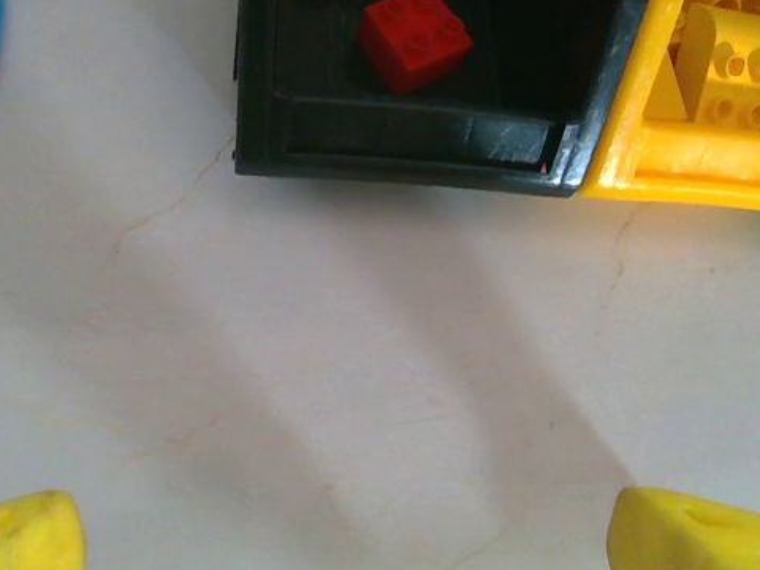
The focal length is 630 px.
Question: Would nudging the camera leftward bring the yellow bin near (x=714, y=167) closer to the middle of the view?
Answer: No.

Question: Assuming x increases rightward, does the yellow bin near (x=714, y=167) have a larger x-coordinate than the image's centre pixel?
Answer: Yes.

